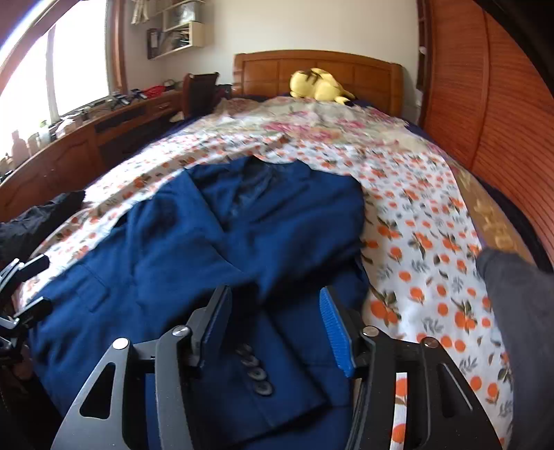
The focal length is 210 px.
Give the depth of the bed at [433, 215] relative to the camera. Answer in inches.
14.8 inches
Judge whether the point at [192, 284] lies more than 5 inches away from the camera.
Yes
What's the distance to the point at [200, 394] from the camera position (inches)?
5.6 inches
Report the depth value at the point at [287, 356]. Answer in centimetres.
17.9 centimetres
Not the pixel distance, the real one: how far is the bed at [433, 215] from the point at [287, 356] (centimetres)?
41.7 centimetres
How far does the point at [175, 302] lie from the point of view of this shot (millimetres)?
210 millimetres
